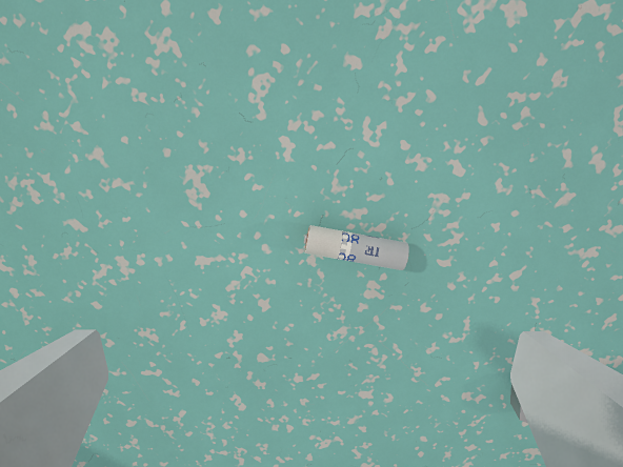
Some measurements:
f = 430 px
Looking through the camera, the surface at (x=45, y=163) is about 208 mm away.
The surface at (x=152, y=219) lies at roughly 218 mm from the camera.
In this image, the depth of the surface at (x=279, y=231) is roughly 219 mm.
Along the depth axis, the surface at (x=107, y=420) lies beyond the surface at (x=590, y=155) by 71 mm.
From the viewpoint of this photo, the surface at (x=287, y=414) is 265 mm away.
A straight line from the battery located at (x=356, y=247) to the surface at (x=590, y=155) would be 117 mm long.
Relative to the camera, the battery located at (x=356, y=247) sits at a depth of 206 mm.
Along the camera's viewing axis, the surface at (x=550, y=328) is 236 mm out.
